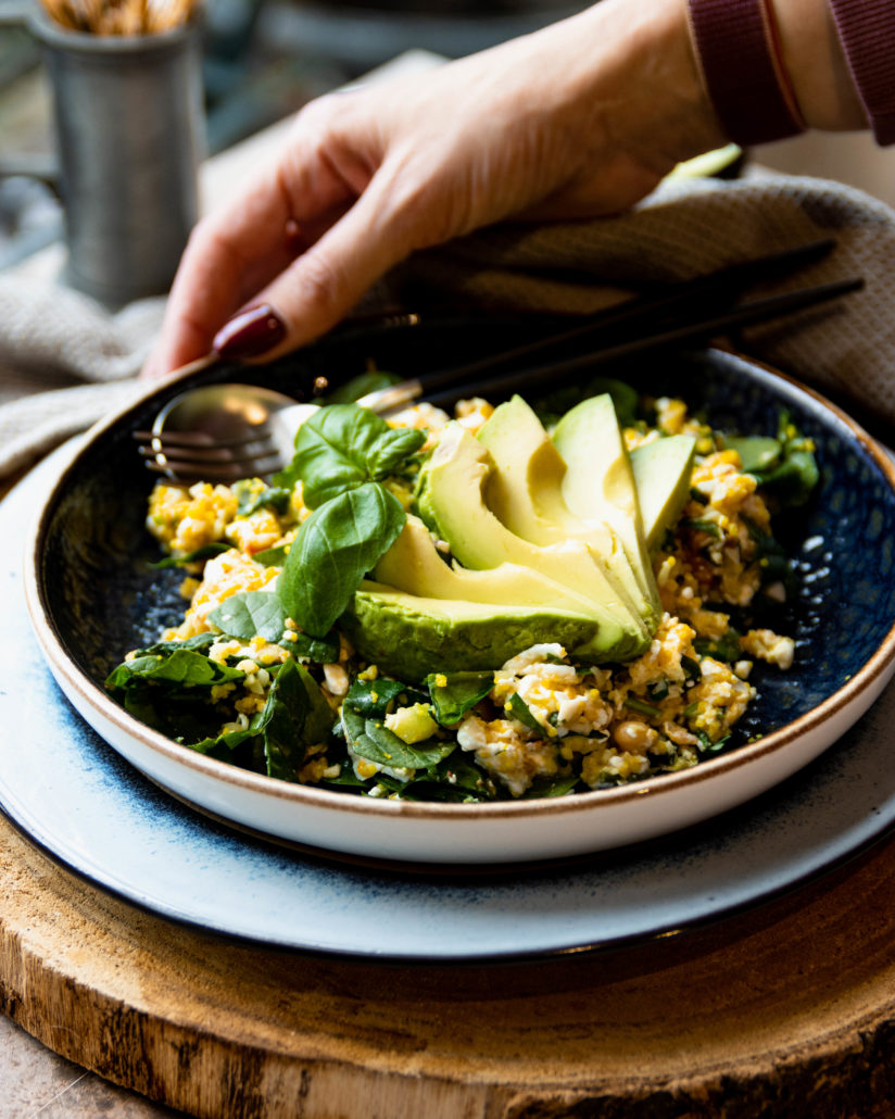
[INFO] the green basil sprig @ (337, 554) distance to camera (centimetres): 46.5
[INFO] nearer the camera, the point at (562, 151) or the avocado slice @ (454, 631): avocado slice @ (454, 631)
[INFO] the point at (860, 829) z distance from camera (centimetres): 43.5
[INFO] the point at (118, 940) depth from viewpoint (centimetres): 43.8
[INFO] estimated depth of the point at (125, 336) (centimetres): 66.4
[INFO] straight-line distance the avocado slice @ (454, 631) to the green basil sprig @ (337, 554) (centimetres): 3.8
